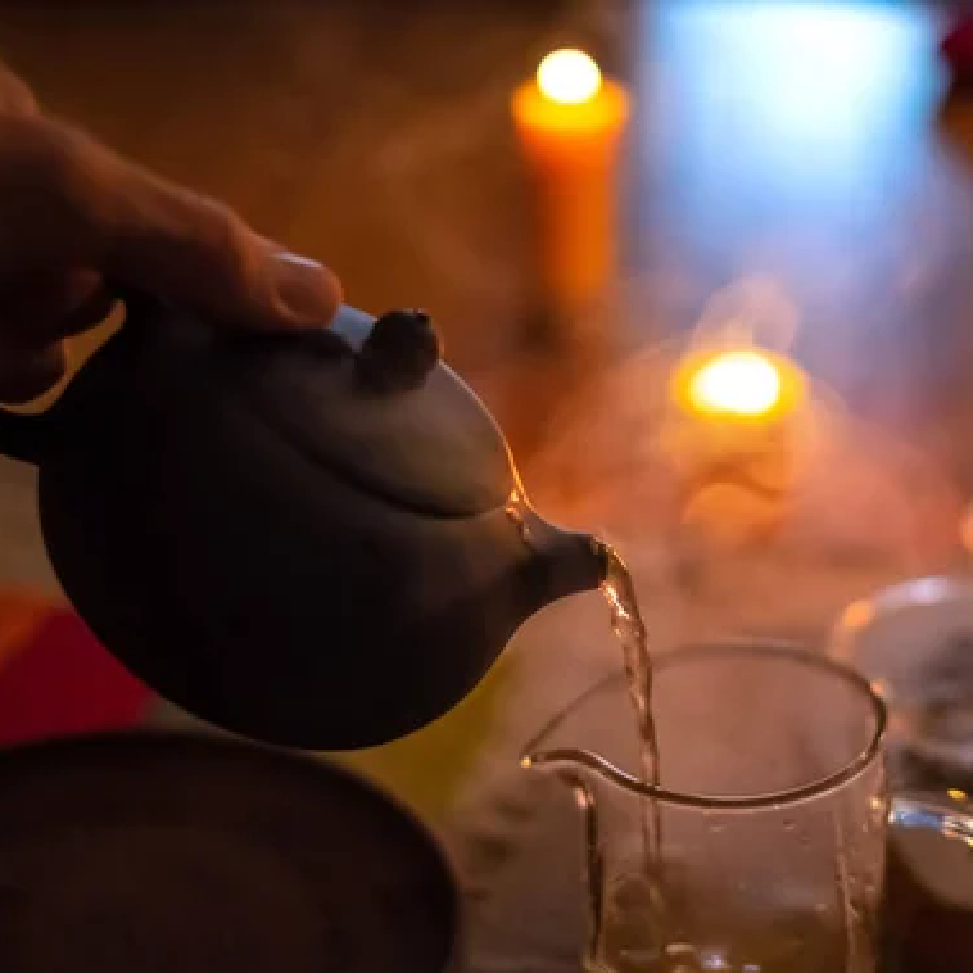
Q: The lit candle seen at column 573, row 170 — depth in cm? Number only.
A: 96.2
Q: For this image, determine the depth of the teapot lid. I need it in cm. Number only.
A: 53.5
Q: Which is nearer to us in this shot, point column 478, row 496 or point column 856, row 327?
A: point column 478, row 496
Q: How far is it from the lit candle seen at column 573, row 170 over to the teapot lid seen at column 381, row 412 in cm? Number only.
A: 43.9
